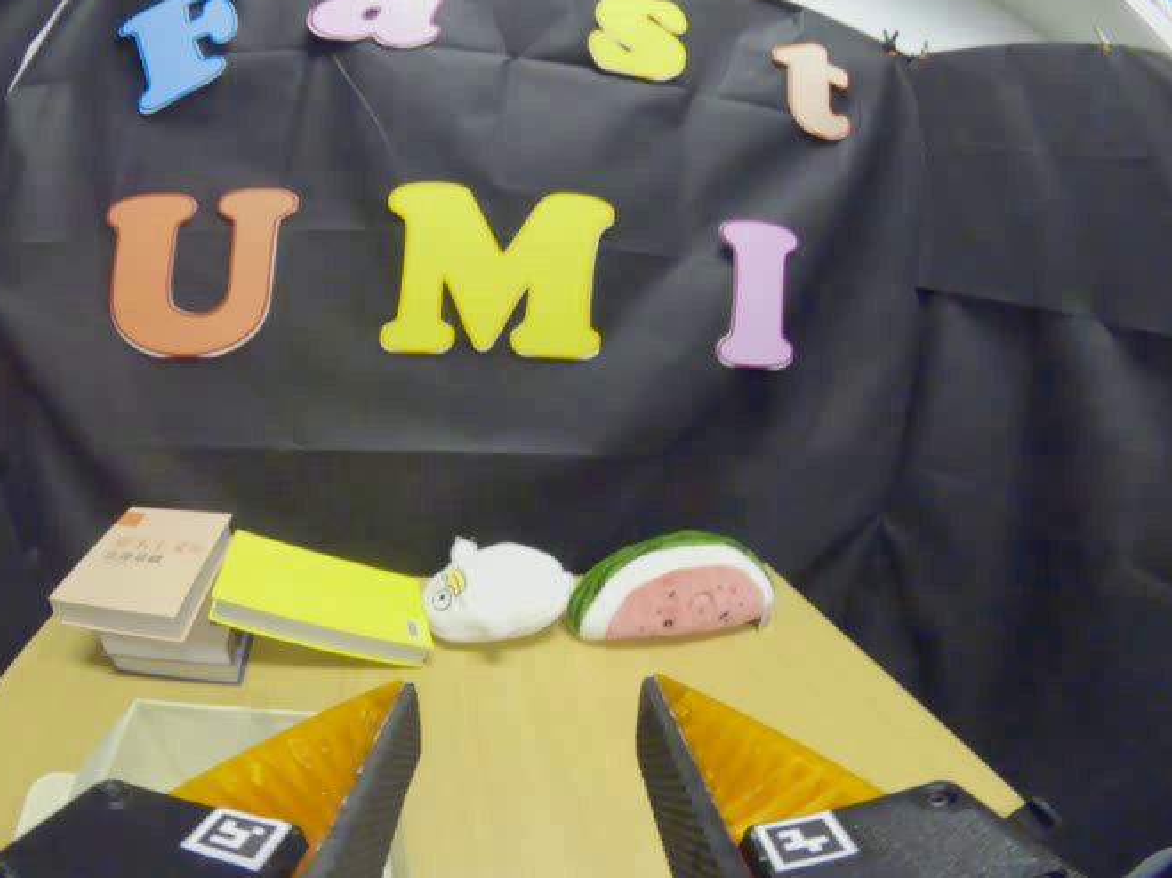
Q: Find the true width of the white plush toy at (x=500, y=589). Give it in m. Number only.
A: 0.177
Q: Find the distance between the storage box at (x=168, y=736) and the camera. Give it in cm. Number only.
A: 30.8
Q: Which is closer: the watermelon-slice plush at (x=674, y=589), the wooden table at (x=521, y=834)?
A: wooden table
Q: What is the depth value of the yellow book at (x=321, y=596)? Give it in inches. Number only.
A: 23.8
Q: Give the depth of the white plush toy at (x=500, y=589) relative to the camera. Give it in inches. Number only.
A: 26.0
